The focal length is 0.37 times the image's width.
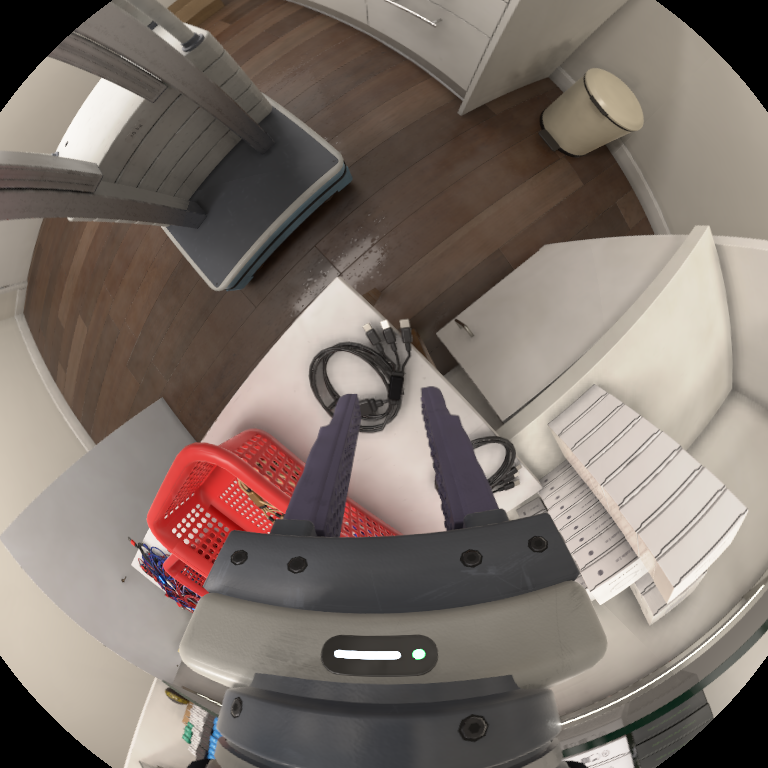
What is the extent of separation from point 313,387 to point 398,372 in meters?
0.081

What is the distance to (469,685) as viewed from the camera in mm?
21

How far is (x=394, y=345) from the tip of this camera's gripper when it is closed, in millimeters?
96

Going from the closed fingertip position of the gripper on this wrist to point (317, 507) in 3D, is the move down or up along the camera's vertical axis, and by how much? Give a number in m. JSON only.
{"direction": "down", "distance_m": 0.027}

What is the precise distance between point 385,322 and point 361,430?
108mm

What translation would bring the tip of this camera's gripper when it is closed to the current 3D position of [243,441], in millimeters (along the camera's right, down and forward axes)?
(-142, 45, 83)

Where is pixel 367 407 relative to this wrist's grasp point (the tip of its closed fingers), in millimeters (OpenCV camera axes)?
(-20, 11, 103)

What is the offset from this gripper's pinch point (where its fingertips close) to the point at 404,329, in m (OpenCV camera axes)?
(0.014, -0.059, 0.079)

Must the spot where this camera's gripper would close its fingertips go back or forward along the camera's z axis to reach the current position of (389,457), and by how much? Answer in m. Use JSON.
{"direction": "forward", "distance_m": 0.137}

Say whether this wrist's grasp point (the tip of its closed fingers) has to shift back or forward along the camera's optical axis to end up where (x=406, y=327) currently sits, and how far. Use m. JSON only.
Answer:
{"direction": "forward", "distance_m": 0.079}

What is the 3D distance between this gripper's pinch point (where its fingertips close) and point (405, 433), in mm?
133

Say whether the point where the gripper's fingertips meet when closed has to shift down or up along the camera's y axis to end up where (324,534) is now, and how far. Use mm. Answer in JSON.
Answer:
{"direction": "down", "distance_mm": 33}

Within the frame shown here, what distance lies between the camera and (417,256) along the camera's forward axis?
896 mm

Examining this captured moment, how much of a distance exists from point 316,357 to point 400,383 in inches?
3.16

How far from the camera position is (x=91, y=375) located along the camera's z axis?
42.86 inches

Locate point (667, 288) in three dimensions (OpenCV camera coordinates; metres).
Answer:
(0.392, -0.132, 0.234)

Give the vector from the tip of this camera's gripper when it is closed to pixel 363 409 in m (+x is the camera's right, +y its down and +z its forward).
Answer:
(-0.024, 0.013, 0.104)

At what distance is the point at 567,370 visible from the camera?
0.317m

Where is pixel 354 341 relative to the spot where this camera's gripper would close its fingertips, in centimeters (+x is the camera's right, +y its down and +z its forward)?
(-3.1, -5.1, 9.1)

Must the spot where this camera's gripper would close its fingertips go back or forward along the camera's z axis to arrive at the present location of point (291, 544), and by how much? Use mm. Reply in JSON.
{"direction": "back", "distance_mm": 112}
